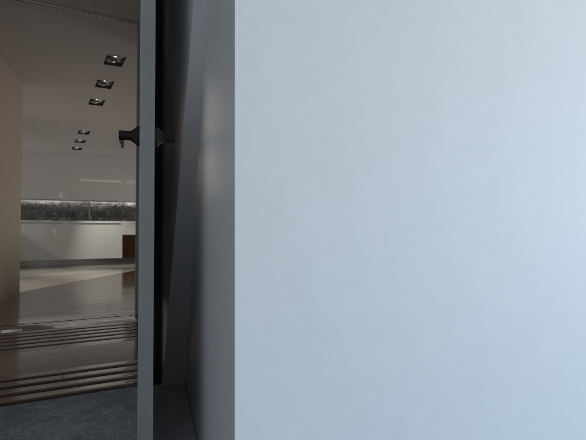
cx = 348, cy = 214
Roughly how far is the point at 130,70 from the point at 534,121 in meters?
5.43

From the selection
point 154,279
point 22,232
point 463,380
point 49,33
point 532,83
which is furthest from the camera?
point 22,232

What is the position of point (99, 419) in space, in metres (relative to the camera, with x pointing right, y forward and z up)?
(-0.91, 1.84, -0.75)

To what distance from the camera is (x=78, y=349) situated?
2.97 m

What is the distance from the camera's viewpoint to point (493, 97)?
1.15 m

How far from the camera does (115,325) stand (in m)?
3.75

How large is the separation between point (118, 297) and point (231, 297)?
514 centimetres

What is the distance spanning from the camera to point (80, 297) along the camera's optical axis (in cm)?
547

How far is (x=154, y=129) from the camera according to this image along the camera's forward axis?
4.69 ft

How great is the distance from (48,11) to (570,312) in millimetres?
4559

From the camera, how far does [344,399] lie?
3.24 feet

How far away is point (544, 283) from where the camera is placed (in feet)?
3.91

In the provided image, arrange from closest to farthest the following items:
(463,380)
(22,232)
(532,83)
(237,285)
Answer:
(237,285) < (463,380) < (532,83) < (22,232)

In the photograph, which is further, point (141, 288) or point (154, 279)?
point (154, 279)

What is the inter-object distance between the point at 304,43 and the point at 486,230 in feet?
1.84

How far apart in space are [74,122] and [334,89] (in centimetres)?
846

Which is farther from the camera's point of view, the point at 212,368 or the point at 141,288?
the point at 141,288

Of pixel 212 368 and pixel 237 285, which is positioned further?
pixel 212 368

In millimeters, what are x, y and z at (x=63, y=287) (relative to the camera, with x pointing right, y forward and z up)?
(-3728, 6580, -944)

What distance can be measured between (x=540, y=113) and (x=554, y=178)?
16 cm

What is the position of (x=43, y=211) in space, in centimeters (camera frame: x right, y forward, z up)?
(-692, 1142, 9)

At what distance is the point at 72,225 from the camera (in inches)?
438

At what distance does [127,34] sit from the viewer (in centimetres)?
458
